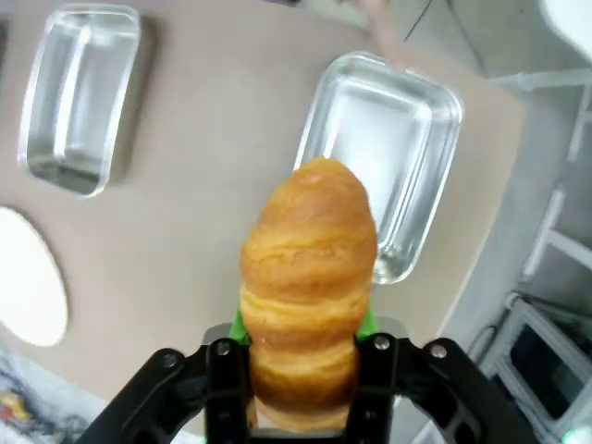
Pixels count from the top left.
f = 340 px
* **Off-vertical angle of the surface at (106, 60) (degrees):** 87
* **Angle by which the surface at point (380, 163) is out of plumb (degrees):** 90
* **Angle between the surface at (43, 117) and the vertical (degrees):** 6
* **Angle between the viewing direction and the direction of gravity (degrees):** 16
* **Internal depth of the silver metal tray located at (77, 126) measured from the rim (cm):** 5.6
